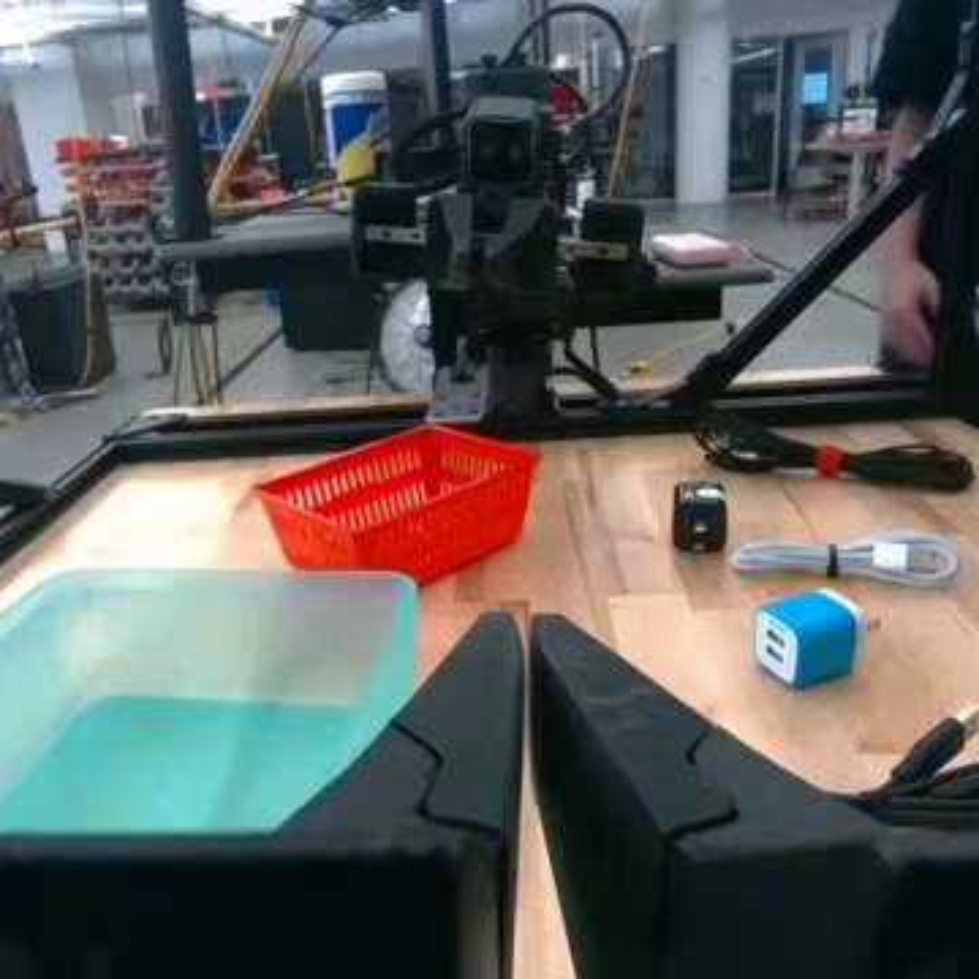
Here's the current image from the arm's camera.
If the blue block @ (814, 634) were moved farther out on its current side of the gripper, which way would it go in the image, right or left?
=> right
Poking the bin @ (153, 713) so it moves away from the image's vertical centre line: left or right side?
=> right
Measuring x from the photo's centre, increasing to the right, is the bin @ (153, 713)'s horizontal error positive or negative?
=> negative
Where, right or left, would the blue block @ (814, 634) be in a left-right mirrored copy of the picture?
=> left
